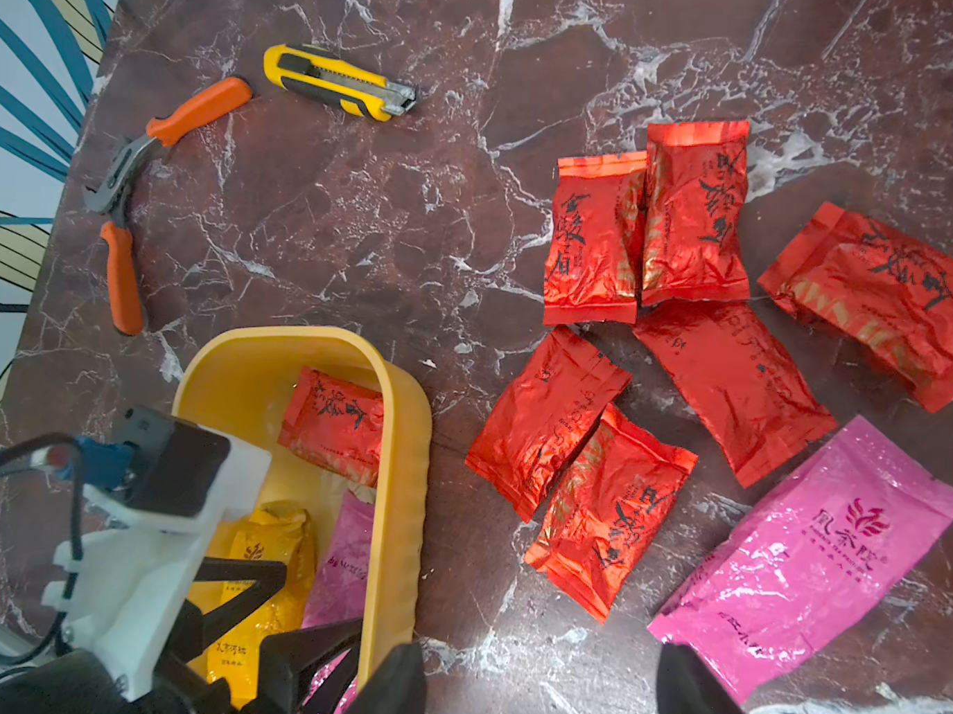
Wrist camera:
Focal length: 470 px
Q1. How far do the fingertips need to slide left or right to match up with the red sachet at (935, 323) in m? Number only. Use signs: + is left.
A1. -0.178

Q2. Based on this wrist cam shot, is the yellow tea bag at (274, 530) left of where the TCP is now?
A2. yep

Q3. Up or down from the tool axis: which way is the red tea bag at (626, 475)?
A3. down

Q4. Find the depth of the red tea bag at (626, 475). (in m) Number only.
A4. 0.247

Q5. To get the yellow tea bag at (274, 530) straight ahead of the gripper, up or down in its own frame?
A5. down

